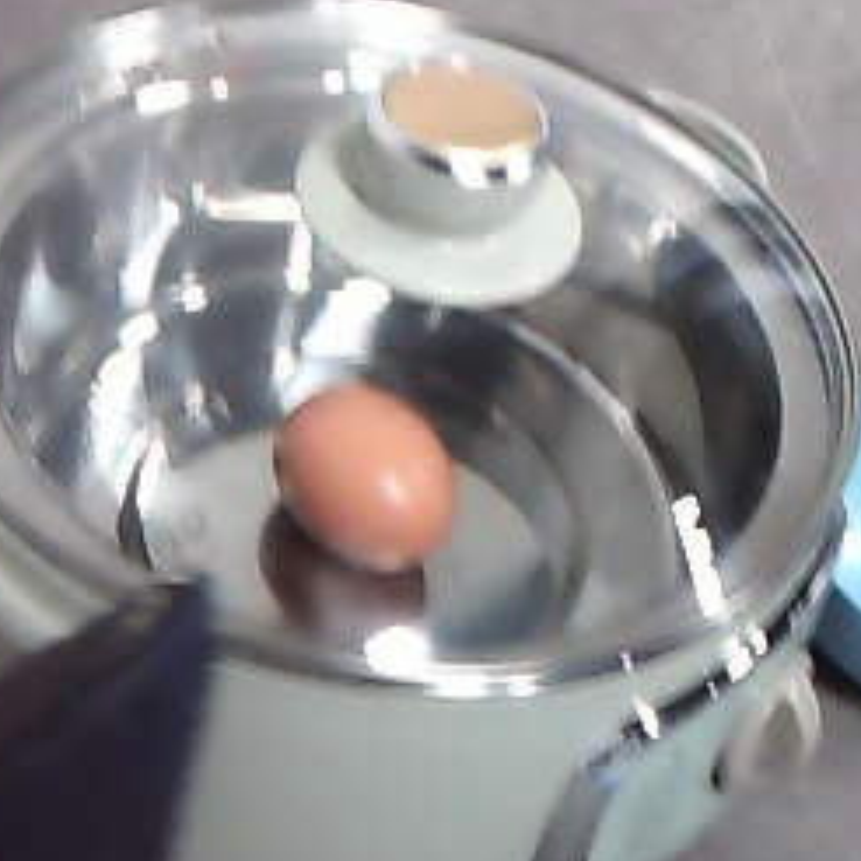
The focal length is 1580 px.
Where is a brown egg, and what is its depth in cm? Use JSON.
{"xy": [365, 474], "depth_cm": 42.4}
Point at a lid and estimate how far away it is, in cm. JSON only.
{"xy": [225, 211], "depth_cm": 45.7}
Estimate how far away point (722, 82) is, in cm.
76.4
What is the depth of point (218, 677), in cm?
31.3
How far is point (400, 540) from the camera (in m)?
0.43
